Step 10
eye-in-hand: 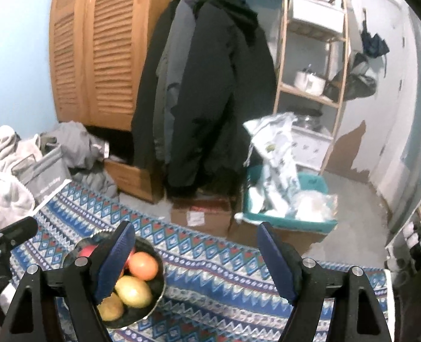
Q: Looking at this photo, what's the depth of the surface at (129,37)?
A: Approximately 0.551 meters.
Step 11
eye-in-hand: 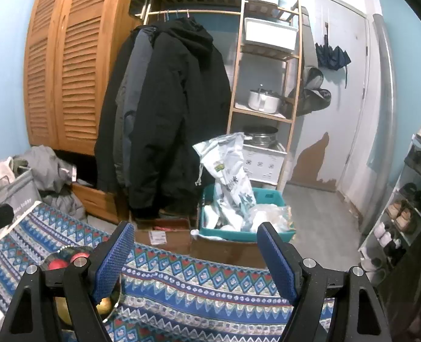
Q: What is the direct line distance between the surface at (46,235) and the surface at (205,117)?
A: Approximately 0.698 meters.
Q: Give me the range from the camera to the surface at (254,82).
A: Approximately 0.978 meters.
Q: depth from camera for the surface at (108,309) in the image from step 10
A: Approximately 0.219 meters.
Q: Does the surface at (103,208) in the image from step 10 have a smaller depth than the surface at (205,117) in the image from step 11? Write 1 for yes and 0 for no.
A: 1
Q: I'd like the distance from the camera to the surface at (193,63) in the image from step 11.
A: Approximately 0.617 meters.
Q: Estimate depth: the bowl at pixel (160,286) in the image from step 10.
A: Approximately 0.301 meters.
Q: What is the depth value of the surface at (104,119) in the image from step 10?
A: Approximately 0.795 meters.
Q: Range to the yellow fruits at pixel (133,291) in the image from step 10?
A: Approximately 0.271 meters.
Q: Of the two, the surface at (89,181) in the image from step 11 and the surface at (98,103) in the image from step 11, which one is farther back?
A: The surface at (89,181) in the image from step 11.
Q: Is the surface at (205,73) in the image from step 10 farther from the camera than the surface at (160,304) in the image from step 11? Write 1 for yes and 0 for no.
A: 1
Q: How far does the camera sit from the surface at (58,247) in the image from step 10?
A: Approximately 0.350 meters.
